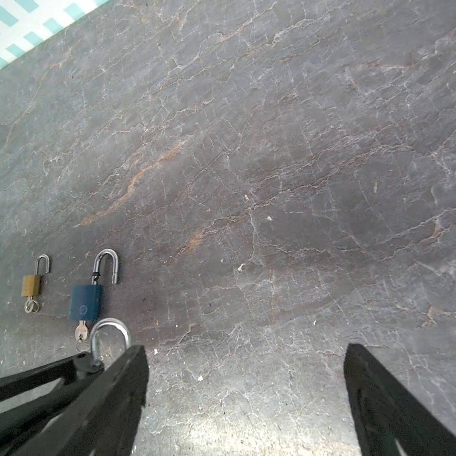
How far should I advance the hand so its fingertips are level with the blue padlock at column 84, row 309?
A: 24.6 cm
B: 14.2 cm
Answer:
B
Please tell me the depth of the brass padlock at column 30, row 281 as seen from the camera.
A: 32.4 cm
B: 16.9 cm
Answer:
A
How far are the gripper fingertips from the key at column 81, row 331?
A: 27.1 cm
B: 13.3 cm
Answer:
A
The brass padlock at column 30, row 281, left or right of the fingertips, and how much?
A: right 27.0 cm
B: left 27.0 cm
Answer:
B
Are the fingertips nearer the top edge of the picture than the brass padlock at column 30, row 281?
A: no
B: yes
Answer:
A
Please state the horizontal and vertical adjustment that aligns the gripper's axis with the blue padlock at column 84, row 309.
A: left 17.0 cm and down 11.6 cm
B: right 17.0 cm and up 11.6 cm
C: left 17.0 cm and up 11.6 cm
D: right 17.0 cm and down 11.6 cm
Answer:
A
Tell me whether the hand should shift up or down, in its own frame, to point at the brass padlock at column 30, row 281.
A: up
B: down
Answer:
B
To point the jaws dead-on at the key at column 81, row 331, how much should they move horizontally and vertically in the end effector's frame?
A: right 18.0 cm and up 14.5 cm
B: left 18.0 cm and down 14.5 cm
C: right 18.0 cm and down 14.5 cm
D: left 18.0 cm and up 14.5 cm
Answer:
B
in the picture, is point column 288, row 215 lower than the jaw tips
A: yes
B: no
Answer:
B
